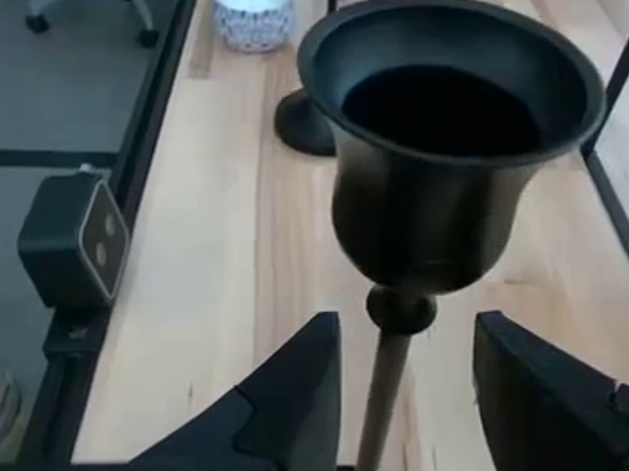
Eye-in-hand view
[request] Which one is farther, camera-wise: the spot at (196, 346) or the candle stick holder near (439, 158)?
[reply] The spot at (196, 346)
[request] does the spot at (620, 375) exceed 10 cm in distance from the camera
[reply] Yes
[request] So how far away from us is the spot at (131, 256) in this picture, in centimeters?
[reply] 30.9 cm
[request] Is the spot at (56, 40) at less than 100 cm from the camera?
[reply] No
[request] Pick the farther one: the spot at (287, 27) or the spot at (153, 296).
[reply] The spot at (287, 27)
[request] At what distance from the camera does the spot at (404, 176) appear, in centimeters?
[reply] 6.0 cm
